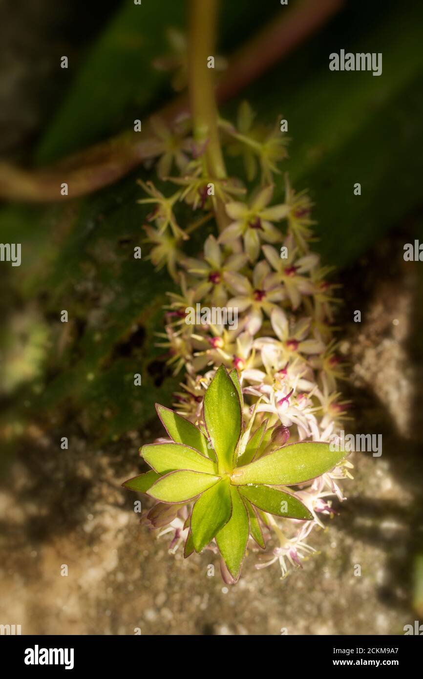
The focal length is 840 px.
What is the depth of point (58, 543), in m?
0.369
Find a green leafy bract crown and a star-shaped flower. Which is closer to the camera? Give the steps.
Green leafy bract crown: pixel (227, 473), depth ≈ 27.8 cm
Star-shaped flower: pixel (254, 222), depth ≈ 30.9 cm
Compare the depths: 27.8 < 30.9
Closer: green leafy bract crown
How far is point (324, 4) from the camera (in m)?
0.344
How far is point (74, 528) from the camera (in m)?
0.365
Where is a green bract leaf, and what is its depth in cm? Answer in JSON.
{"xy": [289, 465], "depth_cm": 27.3}
